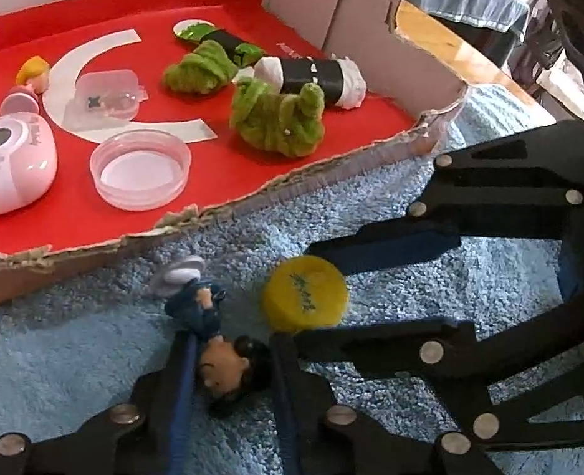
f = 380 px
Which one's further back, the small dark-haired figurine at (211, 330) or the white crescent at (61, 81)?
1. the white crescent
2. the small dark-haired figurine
1.

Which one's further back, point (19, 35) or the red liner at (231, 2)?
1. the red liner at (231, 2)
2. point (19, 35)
1.

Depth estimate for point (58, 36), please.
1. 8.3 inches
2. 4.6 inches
1.

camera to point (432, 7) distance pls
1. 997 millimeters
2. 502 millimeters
1.

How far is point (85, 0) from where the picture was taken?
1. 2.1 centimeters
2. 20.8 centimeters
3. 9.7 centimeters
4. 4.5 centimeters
2.

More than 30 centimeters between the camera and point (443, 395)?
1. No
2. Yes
1.

